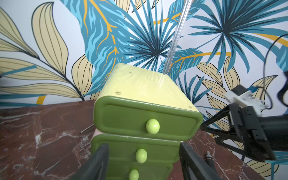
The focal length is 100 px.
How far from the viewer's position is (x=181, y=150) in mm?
91

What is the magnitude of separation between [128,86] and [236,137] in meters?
0.218

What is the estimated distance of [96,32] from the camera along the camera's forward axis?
0.418 metres

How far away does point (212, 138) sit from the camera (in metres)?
0.502

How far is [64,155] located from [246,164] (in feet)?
2.344

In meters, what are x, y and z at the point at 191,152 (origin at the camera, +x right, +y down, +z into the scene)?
(0.037, 0.045, 0.077)

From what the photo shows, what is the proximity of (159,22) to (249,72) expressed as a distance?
492 millimetres

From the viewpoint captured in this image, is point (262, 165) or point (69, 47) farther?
point (262, 165)

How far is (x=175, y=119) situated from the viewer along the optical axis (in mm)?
180

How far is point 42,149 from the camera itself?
0.883 feet

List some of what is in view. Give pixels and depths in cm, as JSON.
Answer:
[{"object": "light green knob", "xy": [141, 155], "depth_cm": 19.4}]

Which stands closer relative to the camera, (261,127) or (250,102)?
(261,127)

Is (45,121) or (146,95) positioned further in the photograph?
(45,121)

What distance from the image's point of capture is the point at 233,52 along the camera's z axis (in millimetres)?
476

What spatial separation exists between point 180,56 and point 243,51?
0.310 m

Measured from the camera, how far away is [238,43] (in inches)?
18.14

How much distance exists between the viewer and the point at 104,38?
445mm

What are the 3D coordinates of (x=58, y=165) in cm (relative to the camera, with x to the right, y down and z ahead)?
(-21.2, 17.7, 25.1)
